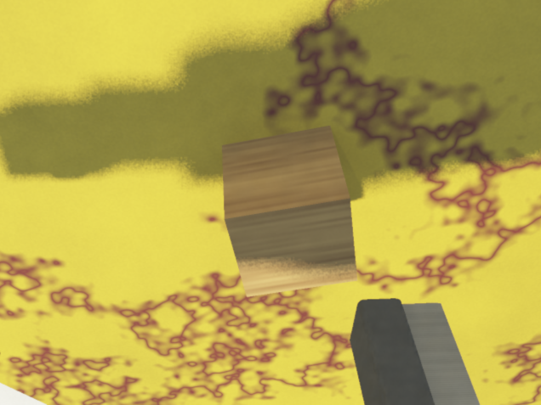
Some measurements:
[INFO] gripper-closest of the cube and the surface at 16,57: cube
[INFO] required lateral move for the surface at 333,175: right
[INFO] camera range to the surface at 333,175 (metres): 0.13
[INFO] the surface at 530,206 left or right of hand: right
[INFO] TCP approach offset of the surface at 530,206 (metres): 0.05
